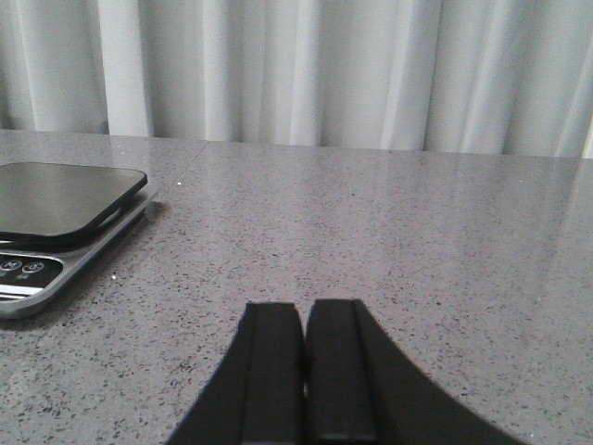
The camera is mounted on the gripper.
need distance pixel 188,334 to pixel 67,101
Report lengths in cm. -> About 57.0 cm
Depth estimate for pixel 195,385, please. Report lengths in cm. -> About 22.9 cm
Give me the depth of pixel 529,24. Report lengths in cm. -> About 64.5 cm
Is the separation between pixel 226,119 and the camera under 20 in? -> No
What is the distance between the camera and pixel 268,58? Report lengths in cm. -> About 67.5 cm
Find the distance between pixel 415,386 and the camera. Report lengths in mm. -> About 73 mm
